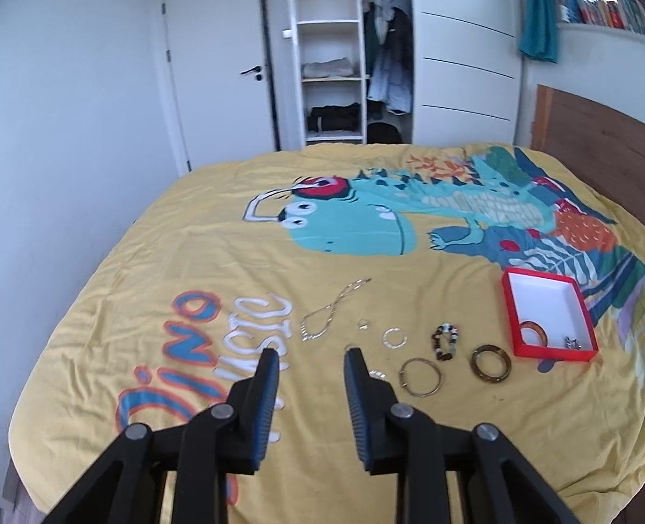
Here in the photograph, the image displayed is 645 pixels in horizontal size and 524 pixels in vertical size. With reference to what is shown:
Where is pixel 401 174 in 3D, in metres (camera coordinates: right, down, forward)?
(0.293, -0.328, 1.018)

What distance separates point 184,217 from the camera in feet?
2.815

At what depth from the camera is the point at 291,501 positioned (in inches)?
10.30

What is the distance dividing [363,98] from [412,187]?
92.1 cm

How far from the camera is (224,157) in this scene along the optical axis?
215.3cm

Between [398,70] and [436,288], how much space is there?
4.728 ft

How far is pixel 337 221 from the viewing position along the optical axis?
76.5 centimetres

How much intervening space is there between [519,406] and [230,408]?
1.534 feet

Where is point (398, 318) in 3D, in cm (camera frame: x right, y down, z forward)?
(13.8, 10.1, 50.4)

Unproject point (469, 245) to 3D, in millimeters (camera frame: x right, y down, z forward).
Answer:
(372, -47, 662)

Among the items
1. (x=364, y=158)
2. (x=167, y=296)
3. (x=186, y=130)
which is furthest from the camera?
(x=186, y=130)

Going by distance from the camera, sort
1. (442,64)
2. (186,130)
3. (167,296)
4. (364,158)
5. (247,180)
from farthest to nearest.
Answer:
1. (186,130)
2. (442,64)
3. (364,158)
4. (247,180)
5. (167,296)

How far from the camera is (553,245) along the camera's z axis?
0.651 meters

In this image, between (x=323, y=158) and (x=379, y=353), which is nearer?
(x=379, y=353)

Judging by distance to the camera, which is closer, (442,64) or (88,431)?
(88,431)

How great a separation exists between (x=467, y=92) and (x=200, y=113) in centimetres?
192.5

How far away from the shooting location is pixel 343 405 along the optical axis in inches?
14.77

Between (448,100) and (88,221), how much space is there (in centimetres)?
221.2

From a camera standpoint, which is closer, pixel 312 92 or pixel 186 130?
pixel 312 92

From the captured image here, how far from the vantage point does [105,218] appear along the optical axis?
1.403 meters

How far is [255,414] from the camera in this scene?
7.5 centimetres

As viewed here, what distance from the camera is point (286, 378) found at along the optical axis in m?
0.411

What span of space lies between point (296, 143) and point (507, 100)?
155.5 cm
